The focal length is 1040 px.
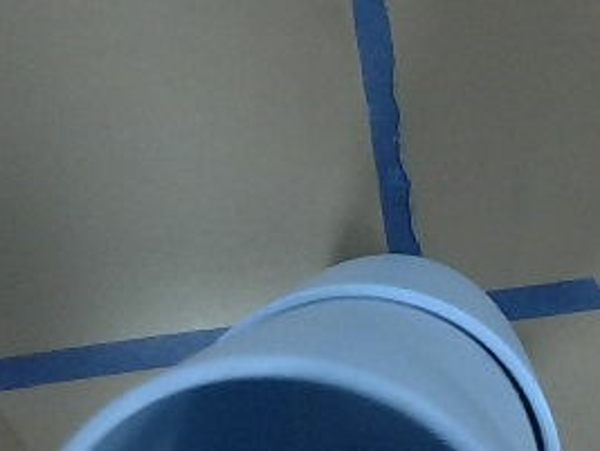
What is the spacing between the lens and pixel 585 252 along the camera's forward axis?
0.29 m

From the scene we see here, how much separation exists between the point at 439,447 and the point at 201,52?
12.9cm

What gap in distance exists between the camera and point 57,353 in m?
0.32

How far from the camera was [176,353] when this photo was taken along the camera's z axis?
0.31 meters

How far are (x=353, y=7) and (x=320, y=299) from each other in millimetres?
93

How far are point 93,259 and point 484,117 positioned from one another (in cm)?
12.0

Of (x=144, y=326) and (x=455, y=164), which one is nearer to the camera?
(x=455, y=164)

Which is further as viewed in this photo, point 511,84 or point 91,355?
point 91,355

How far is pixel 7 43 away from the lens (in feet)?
1.02

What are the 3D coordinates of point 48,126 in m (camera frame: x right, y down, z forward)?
(-0.071, -0.028, 0.312)

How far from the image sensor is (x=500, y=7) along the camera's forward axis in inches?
11.17

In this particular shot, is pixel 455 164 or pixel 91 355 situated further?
pixel 91 355

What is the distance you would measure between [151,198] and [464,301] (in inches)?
3.97

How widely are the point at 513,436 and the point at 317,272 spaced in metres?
0.12

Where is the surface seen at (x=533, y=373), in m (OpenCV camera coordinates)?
(0.065, 0.042, 0.287)

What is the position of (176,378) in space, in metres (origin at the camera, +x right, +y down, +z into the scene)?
(-0.018, 0.023, 0.163)

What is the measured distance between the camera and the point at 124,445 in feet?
0.63

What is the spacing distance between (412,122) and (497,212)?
3.5 centimetres

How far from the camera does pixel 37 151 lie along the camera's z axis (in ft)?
1.03

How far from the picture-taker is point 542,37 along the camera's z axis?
28.3 cm

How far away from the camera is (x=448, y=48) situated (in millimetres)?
288
